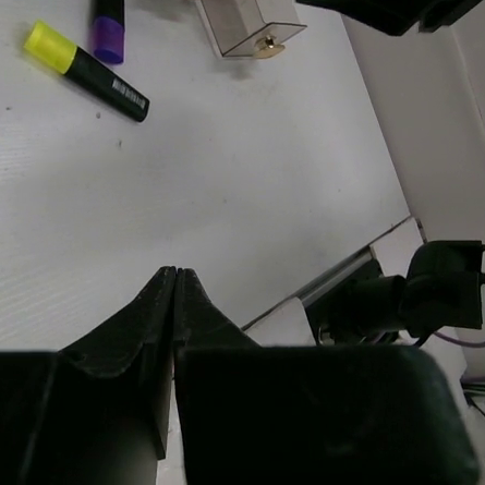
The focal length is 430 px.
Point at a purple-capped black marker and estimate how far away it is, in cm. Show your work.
Location: (108, 11)
Endpoints: (94, 13), (123, 13)
Size in pixels = 123 - 94 = 29 px
Actual size ≈ 2.4 cm
Distance from the camera = focal length × actual size / size in pixels = 430 × 2.4 / 29 = 35.6 cm
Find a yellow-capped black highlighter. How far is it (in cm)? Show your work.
Location: (46, 44)
Endpoints: (31, 34), (147, 112)
Size in pixels = √((147 - 31)² + (112 - 34)²) = 140 px
Actual size ≈ 10.3 cm
Distance from the camera = focal length × actual size / size in pixels = 430 × 10.3 / 140 = 31.6 cm
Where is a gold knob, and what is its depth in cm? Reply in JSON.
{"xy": [268, 48], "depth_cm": 45.0}
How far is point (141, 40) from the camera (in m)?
0.384
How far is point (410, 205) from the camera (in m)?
0.735
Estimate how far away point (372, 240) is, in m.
0.605
